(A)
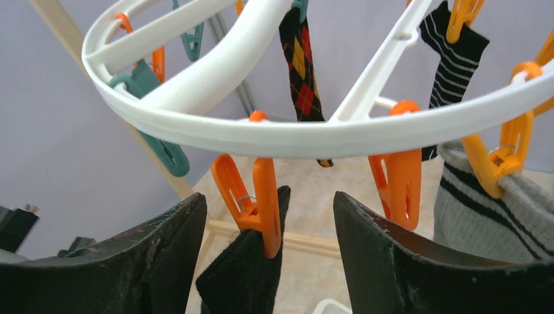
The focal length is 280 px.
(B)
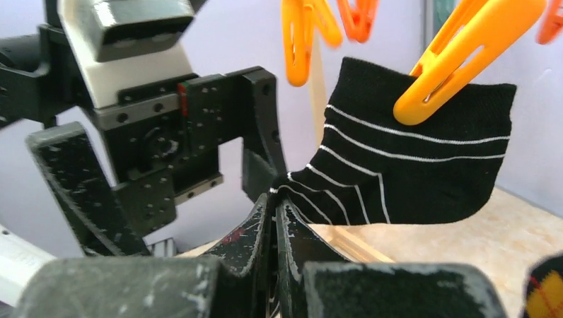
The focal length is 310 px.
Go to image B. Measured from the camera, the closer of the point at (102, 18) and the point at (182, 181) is the point at (102, 18).
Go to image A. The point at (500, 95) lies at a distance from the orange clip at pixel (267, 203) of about 3.9 inches.
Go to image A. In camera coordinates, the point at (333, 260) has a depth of 20.6 inches.
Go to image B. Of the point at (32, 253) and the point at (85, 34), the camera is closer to the point at (85, 34).
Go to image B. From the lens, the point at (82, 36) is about 5.9 inches away.
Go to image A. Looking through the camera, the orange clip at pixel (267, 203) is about 5.1 inches away.
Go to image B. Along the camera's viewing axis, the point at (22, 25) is 19.4 inches out.
